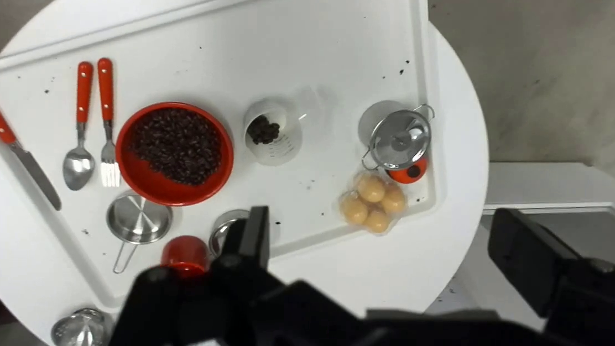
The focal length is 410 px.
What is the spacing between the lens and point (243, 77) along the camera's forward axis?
604 mm

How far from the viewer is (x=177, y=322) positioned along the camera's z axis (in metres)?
0.091

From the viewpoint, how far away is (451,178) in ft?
2.479

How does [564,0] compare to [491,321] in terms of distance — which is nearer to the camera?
[491,321]

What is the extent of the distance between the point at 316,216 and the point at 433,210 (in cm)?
21.6

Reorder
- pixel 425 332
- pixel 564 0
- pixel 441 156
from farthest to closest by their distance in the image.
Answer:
pixel 564 0
pixel 441 156
pixel 425 332

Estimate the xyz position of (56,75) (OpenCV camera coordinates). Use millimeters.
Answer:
(-347, -135, 557)

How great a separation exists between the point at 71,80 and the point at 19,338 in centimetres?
114.6

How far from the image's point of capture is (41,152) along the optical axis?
1.965 ft

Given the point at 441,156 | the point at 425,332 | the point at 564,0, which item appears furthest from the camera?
the point at 564,0

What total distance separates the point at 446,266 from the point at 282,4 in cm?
62.4

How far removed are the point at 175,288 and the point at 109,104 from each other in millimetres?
556

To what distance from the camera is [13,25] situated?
1.132 metres

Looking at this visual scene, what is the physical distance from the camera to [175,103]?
0.552 meters

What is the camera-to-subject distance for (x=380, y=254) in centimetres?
81.8

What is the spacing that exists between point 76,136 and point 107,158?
0.052m

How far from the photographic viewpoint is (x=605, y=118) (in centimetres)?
163.1

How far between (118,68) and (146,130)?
0.303 feet

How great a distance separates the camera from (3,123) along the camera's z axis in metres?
0.566

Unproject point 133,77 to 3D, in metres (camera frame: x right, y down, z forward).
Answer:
(-0.249, -0.137, 0.576)

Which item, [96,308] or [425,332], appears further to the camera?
[96,308]

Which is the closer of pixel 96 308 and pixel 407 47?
pixel 407 47

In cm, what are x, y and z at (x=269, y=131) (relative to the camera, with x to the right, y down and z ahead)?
(-6.0, -6.4, 62.8)
